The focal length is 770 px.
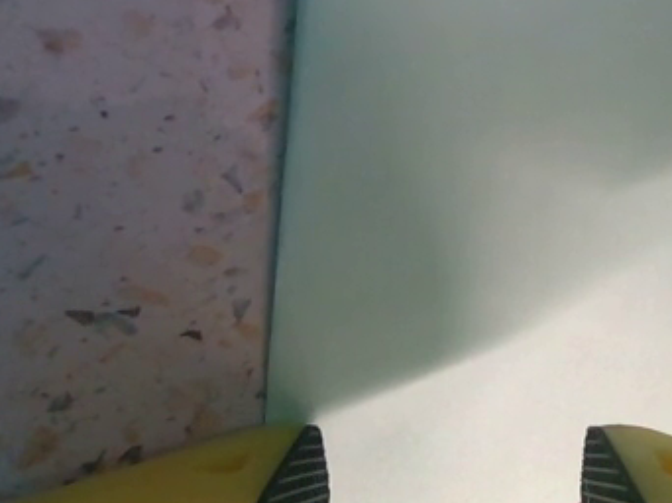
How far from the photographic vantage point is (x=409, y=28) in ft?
0.269

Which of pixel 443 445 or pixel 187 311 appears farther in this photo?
pixel 443 445

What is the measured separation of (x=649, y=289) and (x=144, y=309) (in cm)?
8.2

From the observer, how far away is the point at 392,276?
0.094m

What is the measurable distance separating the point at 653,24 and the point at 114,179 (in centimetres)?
7.4

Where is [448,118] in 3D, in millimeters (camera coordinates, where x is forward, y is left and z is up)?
(89, -13, 16)

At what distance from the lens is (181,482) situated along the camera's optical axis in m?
0.077

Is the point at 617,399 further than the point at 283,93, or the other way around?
the point at 617,399

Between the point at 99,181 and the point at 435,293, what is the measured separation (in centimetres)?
4.4

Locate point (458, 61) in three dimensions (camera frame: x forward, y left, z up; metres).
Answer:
(0.087, -0.014, 0.022)

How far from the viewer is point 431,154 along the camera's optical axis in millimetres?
90

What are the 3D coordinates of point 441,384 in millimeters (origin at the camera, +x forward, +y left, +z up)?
(105, -14, -18)

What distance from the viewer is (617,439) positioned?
81 mm

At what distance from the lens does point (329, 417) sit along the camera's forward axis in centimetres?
9.7

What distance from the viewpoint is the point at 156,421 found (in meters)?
0.085

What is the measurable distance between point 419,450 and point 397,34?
5.7 cm

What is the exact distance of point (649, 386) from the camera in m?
0.132

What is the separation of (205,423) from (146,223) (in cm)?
2.5

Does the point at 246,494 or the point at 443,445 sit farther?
the point at 443,445

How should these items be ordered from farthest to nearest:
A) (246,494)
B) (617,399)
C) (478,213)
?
(617,399), (478,213), (246,494)

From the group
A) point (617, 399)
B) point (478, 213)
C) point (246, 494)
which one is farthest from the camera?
point (617, 399)

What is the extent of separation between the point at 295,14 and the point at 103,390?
0.137ft

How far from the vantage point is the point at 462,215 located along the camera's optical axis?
0.314ft
